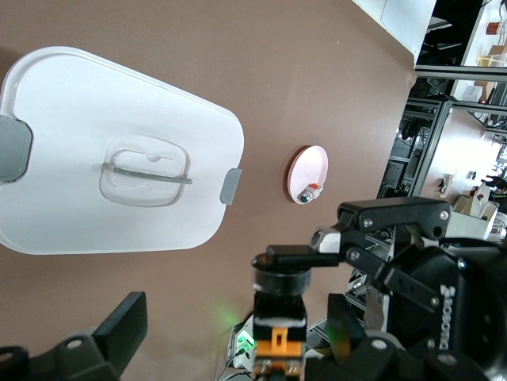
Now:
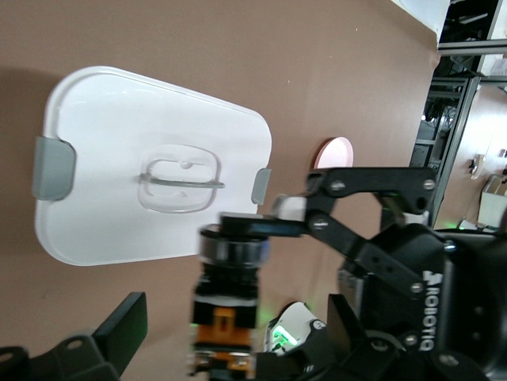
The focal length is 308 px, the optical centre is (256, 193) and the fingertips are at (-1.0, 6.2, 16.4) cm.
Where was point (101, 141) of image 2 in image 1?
[63, 125]
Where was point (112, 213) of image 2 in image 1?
[69, 201]
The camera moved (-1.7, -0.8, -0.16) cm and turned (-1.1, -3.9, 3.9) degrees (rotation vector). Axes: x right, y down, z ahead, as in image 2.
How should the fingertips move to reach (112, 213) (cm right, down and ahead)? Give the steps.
Match in image 1: (69, 201)
Lens distortion: small
Corrected for the turn = (69, 201) rotated by (1.1, 3.9, -3.9) degrees = (97, 206)
Shift in x = 97 − 112 = -15 px
Pixels from centre = 97 − 256 = -159 px
Depth = (focal length × move right − pixels from centre × move ahead) ÷ shift = (308 × (-1.7) − (-159) × (-0.16)) ÷ (-15) = (-523.6 − 25.44) ÷ (-15) = -549.04 ÷ (-15) = 36.6 cm
Right of the camera = (x − centre x) × depth ÷ focal length = (112 − 256) × 36.6 ÷ 308 = -17.1 cm
Down from the camera = (y − centre y) × depth ÷ focal length = (213 − 193) × 36.6 ÷ 308 = 2.4 cm
Offset = (right, down, depth) − fingertips = (-17.1, 2.4, 36.6) − (-1.0, 6.2, 16.4) = (-16.1, -3.8, 20.2) cm
Between the fingers? no
